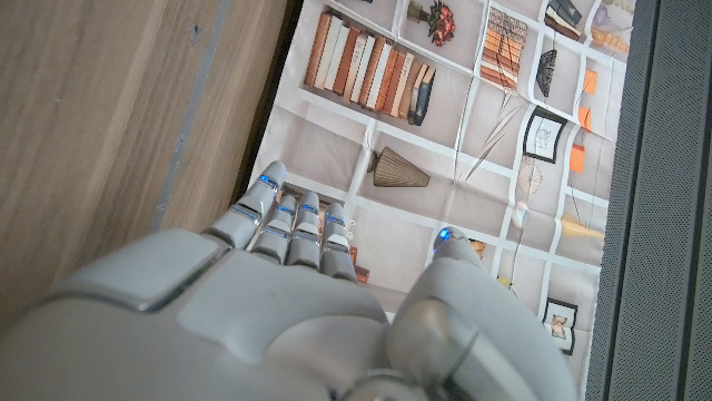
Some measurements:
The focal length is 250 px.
Order the spot at pixel x=409, y=158 and the spot at pixel x=604, y=273 by distance to the camera: which is closest?
a: the spot at pixel x=604, y=273
b: the spot at pixel x=409, y=158
=> b
When you look at this photo, can you tell me which of the two, the spot at pixel x=571, y=240 or the spot at pixel x=208, y=167, is positioned farther away from the camera that took it?
a: the spot at pixel x=208, y=167
b: the spot at pixel x=571, y=240
=> b
Check if the spot at pixel x=322, y=192 is closer to camera than the spot at pixel x=136, y=104.
a: No
b: Yes
=> a
How far does the camera sit from the spot at pixel x=132, y=152?
a: 18 cm
b: 32 cm
=> a
How far are the spot at pixel x=132, y=152 and the spot at pixel x=208, y=167 from each other?
a: 3 cm
b: 14 cm
c: 6 cm
d: 1 cm
=> b
